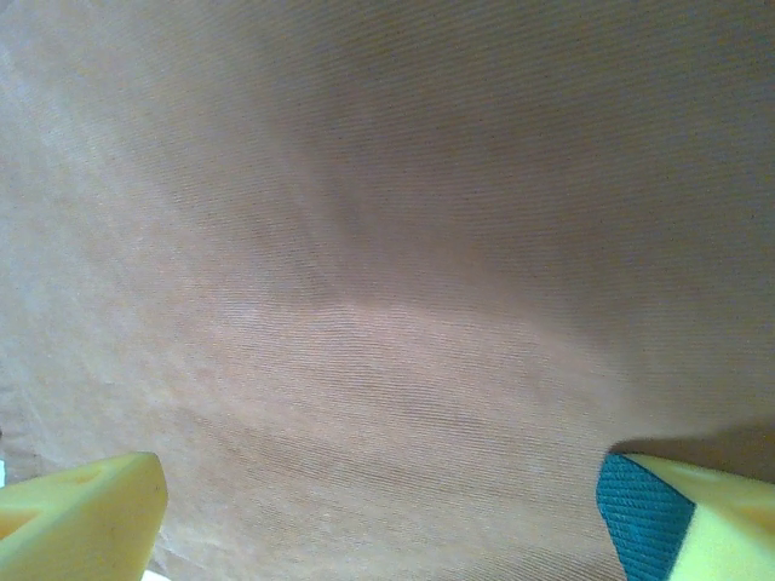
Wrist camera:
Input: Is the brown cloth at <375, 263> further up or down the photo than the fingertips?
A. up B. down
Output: A
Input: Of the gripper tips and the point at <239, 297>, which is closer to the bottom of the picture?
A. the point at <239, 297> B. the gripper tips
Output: B
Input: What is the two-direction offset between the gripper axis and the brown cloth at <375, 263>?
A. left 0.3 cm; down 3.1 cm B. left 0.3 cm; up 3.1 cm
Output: B
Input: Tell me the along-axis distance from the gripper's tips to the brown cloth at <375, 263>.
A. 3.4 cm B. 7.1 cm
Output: A
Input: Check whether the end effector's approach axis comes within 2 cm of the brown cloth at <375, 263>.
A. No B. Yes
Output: A
